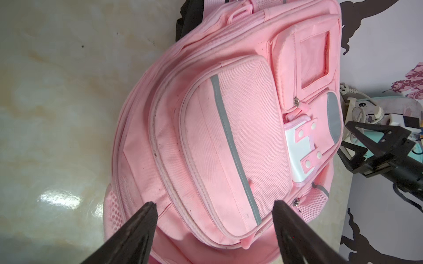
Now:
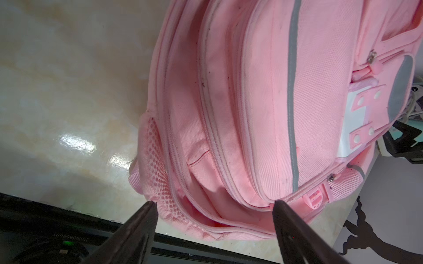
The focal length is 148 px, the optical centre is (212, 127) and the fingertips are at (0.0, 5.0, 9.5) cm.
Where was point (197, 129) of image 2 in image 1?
[158, 186]
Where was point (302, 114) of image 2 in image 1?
[248, 157]
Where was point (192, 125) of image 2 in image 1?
[153, 184]
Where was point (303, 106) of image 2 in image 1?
[247, 150]
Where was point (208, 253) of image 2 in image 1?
out of view
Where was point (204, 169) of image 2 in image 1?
[169, 220]
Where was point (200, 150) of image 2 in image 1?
[162, 204]
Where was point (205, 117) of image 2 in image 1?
[162, 177]
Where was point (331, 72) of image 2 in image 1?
[263, 121]
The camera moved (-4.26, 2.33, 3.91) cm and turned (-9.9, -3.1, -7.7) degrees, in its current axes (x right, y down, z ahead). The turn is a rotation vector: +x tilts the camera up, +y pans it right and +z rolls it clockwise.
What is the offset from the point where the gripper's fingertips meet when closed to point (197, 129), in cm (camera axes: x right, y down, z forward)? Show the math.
In image 1: (158, 186)
Lens distortion: small
Without the rotation = (158, 186) rotated by (9.9, 3.1, 7.7) degrees = (164, 151)
Shift in x = 164 − 197 = -33 px
Pixels from centre = 164 − 212 = -48 px
Depth = (focal length × move right − pixels from centre × move ahead) ÷ shift = (148 × (-4.26) − (-48) × 3.91) ÷ (-33) = (-630.48 − (-187.68)) ÷ (-33) = -442.8 ÷ (-33) = 13.4 cm
Right of the camera = (x − centre x) × depth ÷ focal length = (197 − 212) × 13.4 ÷ 148 = -1.4 cm
Down from the camera = (y − centre y) × depth ÷ focal length = (129 − 127) × 13.4 ÷ 148 = 0.2 cm
Offset = (right, down, depth) − fingertips = (-1.4, 0.2, 13.4) − (0.0, 5.0, 9.5) = (-1.4, -4.8, 3.9) cm
Between the fingers? no
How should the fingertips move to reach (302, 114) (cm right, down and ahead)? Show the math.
In image 1: (248, 157)
Lens distortion: small
Without the rotation = (248, 157) rotated by (9.9, 3.1, 7.7) degrees = (253, 136)
Shift in x = 253 − 302 = -49 px
Pixels from centre = 253 − 212 = 41 px
Depth = (focal length × move right − pixels from centre × move ahead) ÷ shift = (148 × (-4.26) − 41 × 3.91) ÷ (-49) = (-630.48 − 160.31) ÷ (-49) = -790.79 ÷ (-49) = 16.1 cm
Right of the camera = (x − centre x) × depth ÷ focal length = (302 − 212) × 16.1 ÷ 148 = 9.8 cm
Down from the camera = (y − centre y) × depth ÷ focal length = (114 − 127) × 16.1 ÷ 148 = -1.4 cm
Offset = (right, down, depth) − fingertips = (9.8, -1.4, 16.1) − (0.0, 5.0, 9.5) = (9.8, -6.4, 6.6) cm
Between the fingers? no
